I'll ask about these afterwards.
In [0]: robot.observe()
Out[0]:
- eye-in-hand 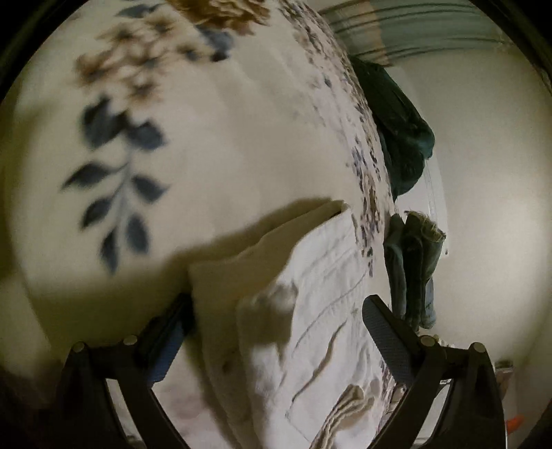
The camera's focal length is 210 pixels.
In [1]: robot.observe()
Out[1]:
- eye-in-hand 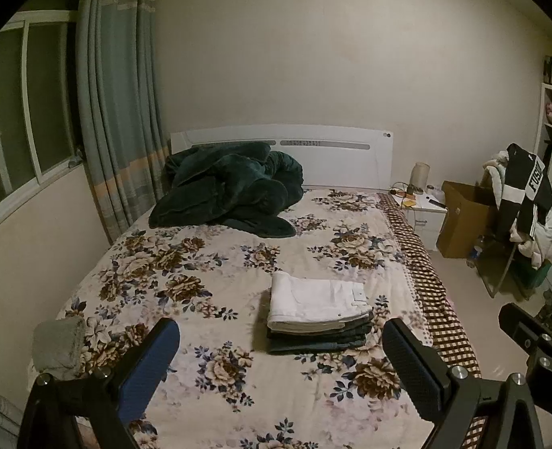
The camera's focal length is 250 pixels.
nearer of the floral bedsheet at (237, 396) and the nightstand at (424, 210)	The floral bedsheet.
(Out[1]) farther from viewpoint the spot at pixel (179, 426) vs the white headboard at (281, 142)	The white headboard at (281, 142).
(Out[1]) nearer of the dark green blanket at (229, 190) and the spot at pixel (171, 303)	The spot at pixel (171, 303).
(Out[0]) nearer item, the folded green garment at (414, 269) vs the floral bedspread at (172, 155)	The floral bedspread.
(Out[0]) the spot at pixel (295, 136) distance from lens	7 in.
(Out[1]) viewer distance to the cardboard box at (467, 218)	61 in.
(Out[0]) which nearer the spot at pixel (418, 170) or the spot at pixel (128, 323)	The spot at pixel (128, 323).
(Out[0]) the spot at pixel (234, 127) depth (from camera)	5 in.
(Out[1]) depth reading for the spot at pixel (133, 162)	61 in.
